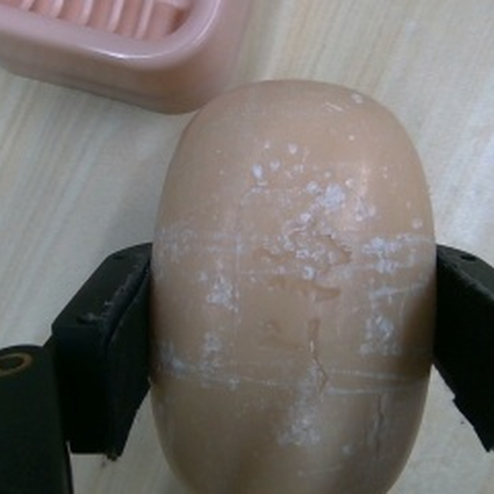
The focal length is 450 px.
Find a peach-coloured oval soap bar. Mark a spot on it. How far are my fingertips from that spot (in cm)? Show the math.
Where the fingertips would meet: at (287, 276), depth ≈ 11.4 cm
Peach-coloured oval soap bar: at (293, 252), depth ≈ 7.4 cm
Ahead = object depth - fingertip depth = 7.4 - 11.4 = -4.0 cm
Right of the fingertips ≈ -0.2 cm
Down from the fingertips ≈ -0.7 cm
Total distance = √(ahead² + right² + down²) = √((-4.0)² + (-0.2)² + (-0.7)²) = 4.1 cm
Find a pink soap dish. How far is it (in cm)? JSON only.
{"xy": [145, 52], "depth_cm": 11.3}
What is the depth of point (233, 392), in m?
0.075
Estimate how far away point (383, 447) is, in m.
0.078
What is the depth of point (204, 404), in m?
0.077
